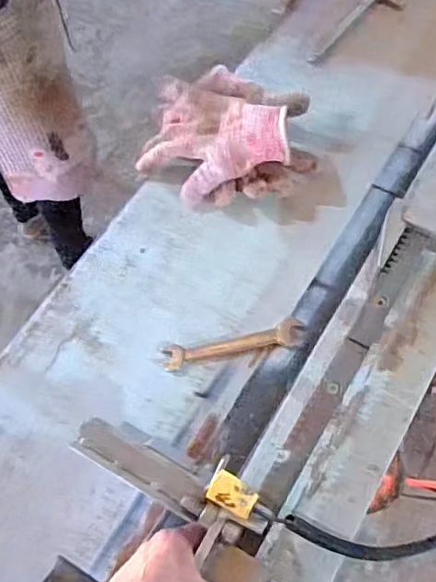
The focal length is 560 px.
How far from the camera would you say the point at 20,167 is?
3.901 ft

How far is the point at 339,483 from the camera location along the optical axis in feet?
1.694

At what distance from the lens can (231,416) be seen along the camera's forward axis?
1.804 ft

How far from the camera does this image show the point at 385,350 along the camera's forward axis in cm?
57.8

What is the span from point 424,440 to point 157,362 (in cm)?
106.1

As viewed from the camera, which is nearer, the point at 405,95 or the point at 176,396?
the point at 176,396

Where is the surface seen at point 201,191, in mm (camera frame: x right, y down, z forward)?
(-19, -112, 662)

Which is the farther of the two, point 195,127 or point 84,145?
point 84,145

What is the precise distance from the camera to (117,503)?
51.1cm

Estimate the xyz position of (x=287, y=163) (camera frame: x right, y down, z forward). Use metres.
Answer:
(0.080, -0.144, 0.662)

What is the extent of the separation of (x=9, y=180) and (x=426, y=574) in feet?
4.150

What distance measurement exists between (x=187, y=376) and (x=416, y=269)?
0.904 ft

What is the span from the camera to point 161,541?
16.08 inches

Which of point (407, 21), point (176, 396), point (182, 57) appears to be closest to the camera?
point (176, 396)

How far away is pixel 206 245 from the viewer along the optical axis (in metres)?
0.647

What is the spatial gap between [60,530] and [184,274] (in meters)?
0.290

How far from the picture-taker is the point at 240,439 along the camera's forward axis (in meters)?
0.540

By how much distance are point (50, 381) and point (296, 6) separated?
64.1 centimetres

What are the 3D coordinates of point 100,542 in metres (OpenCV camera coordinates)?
(-0.107, 0.227, 0.494)

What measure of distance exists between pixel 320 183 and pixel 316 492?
14.01 inches

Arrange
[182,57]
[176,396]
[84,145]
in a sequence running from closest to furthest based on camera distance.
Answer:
1. [176,396]
2. [84,145]
3. [182,57]

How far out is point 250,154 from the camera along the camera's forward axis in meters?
0.654

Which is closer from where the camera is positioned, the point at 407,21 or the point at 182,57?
the point at 407,21
